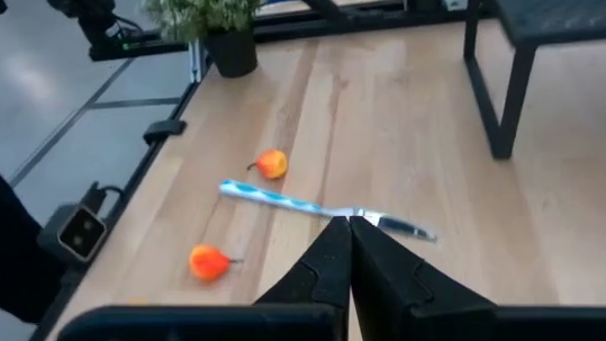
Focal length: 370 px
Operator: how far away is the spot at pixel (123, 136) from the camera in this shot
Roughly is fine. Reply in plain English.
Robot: The spot at pixel (123, 136) lies at roughly 209 centimetres from the camera.
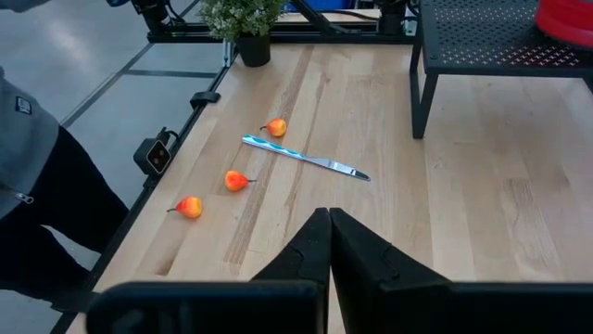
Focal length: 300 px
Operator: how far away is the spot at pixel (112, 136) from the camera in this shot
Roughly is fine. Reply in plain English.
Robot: The spot at pixel (112, 136) lies at roughly 189 centimetres from the camera.
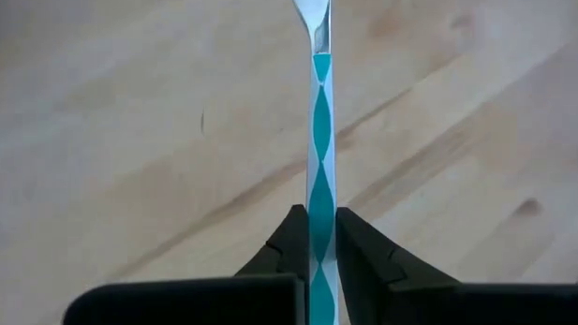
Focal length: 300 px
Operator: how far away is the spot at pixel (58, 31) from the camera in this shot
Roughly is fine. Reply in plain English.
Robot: The spot at pixel (58, 31) lies at roughly 19 centimetres from the camera.
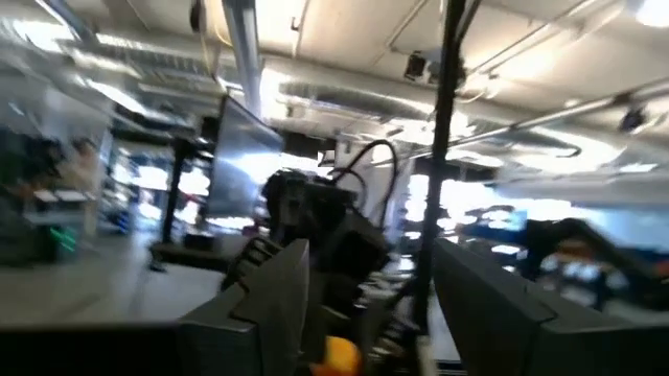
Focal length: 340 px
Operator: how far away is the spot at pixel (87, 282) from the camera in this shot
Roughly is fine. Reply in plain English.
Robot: The spot at pixel (87, 282) lies at roughly 369 centimetres from the camera.
